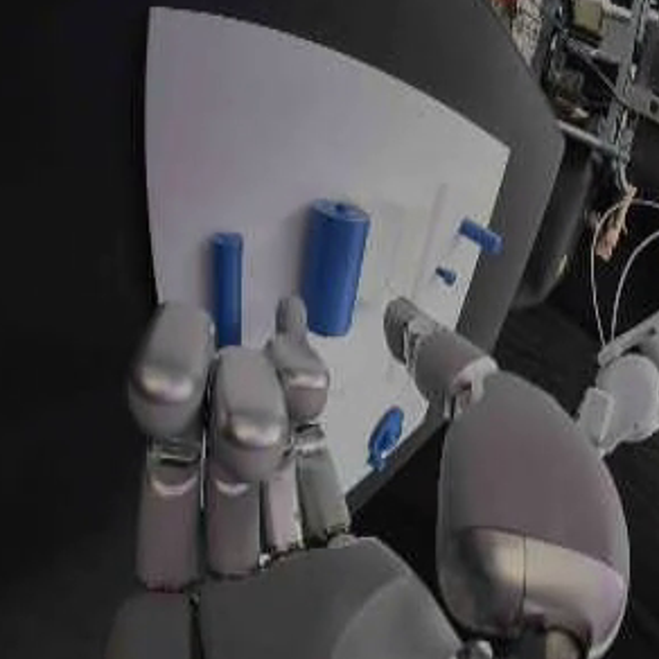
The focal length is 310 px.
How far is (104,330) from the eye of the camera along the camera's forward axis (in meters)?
0.118

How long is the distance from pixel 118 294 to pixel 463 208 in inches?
11.18

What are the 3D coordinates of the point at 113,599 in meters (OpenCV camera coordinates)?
(-0.180, 0.166, 0.170)

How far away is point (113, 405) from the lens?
132mm

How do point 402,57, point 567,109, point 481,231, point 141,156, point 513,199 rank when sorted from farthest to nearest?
point 567,109 > point 513,199 > point 481,231 > point 402,57 > point 141,156

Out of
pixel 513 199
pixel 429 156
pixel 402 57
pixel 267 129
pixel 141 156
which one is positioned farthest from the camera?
pixel 513 199

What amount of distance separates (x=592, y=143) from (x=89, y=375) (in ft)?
4.658

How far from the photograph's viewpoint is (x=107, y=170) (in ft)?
0.314

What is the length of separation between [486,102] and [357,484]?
0.415 meters

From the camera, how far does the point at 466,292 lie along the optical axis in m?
0.391

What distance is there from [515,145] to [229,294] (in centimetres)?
38.0

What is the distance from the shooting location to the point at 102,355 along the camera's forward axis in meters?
0.121

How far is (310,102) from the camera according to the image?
0.135 metres

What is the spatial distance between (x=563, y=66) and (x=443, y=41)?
51.72 inches

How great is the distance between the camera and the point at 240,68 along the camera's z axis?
107mm

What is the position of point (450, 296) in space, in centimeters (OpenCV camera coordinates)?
(14.5, -3.3, 34.7)

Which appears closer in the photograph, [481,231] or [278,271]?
[278,271]

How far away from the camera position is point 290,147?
0.139 meters

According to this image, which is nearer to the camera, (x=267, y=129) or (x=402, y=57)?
(x=267, y=129)

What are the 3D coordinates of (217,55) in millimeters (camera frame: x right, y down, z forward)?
(-45, -87, 99)

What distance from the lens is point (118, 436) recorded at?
13.9 centimetres

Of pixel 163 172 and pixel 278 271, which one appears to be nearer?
pixel 163 172

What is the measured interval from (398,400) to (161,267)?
315 mm
